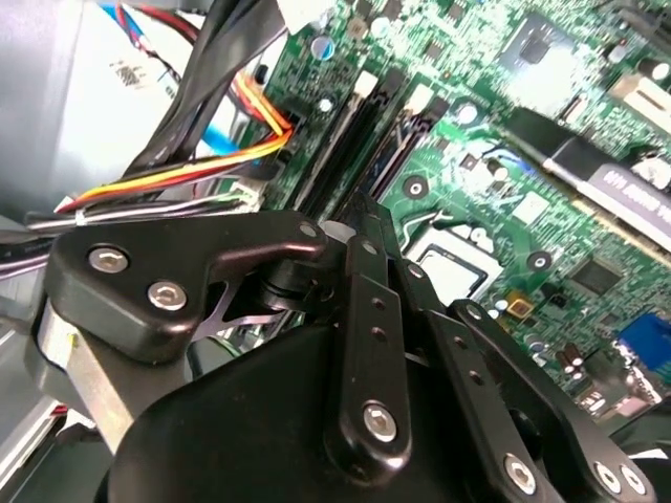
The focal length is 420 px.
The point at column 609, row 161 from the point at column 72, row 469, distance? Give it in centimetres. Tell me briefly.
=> ~29.4 cm
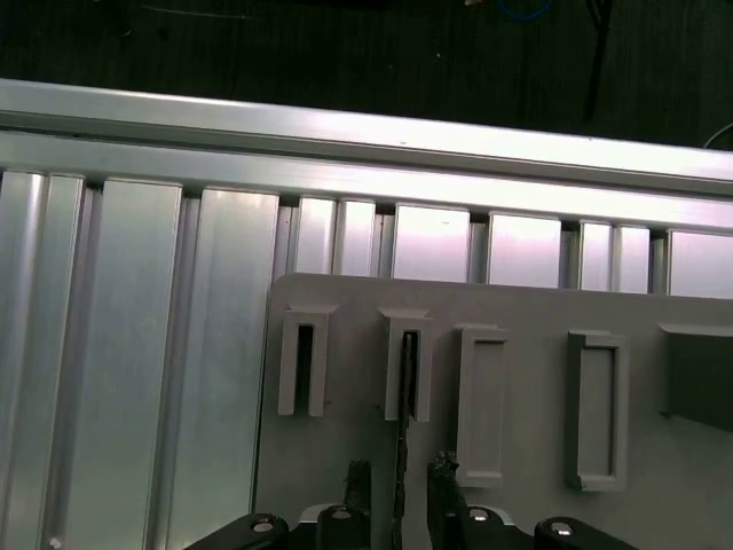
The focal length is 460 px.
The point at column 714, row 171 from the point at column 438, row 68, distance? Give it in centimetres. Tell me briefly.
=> ~92.8 cm
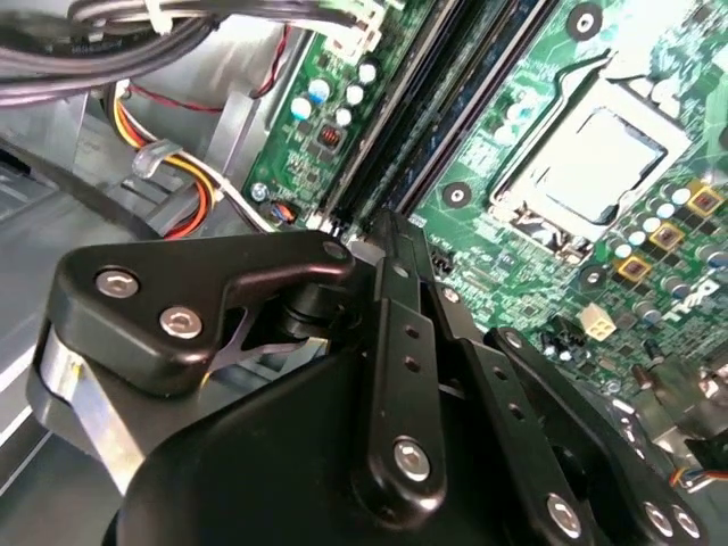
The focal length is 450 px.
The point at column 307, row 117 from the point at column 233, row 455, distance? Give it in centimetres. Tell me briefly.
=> ~14.3 cm
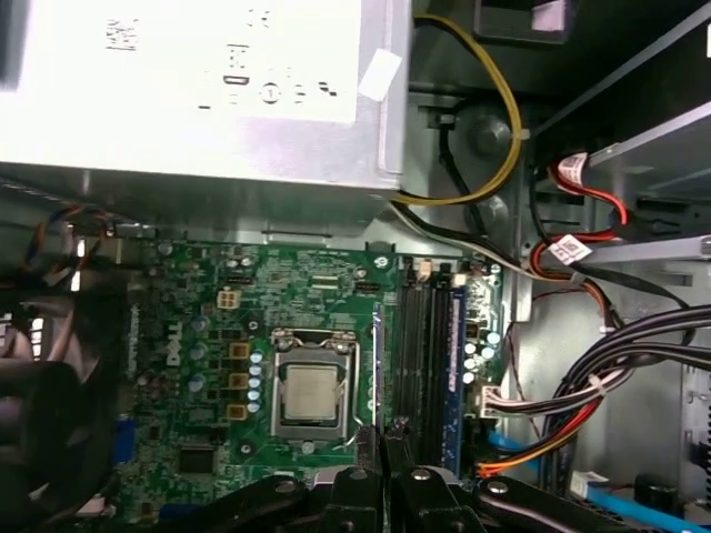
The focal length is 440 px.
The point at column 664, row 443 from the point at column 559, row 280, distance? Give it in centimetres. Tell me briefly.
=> ~15.8 cm
